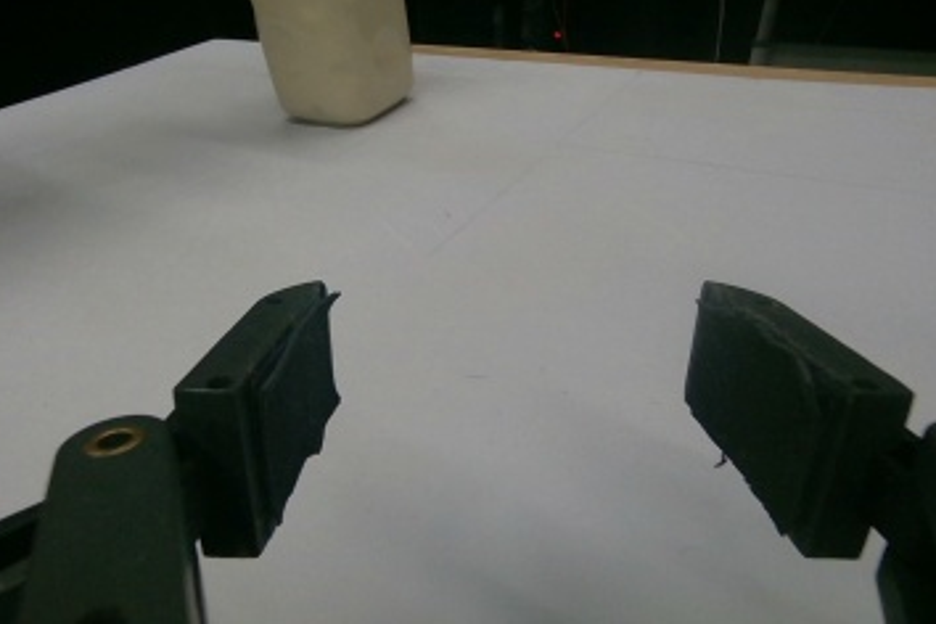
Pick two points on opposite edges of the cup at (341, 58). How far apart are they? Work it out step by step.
True size ≈ 9.6 cm
Edges: (265, 58), (411, 58)
Size in pixels = 411 − 265 = 146 px
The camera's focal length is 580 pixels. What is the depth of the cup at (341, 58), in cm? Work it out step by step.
Distance = focal length × true size ÷ size in pixels = 580 × 9.6 ÷ 146 = 38.1 cm
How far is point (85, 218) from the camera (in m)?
0.316
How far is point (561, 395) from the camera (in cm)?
17.9
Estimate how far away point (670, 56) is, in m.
1.557
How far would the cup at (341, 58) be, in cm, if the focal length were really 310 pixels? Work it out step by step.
Distance = focal length × true size ÷ size in pixels = 310 × 9.6 ÷ 146 = 20.4 cm
